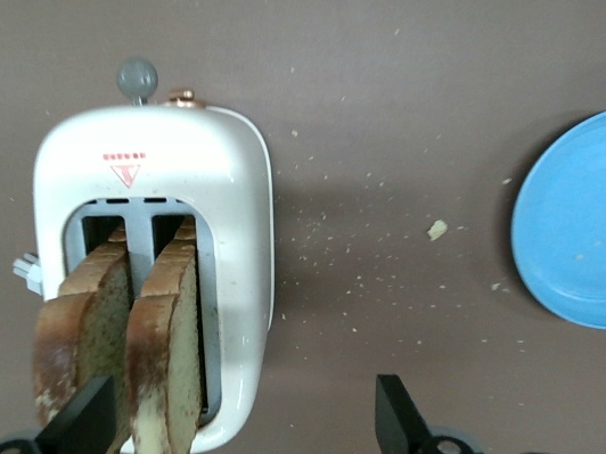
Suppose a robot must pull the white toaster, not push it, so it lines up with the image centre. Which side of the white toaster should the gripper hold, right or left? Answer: right
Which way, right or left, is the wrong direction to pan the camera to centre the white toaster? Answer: right
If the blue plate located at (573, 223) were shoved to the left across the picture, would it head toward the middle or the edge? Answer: the middle
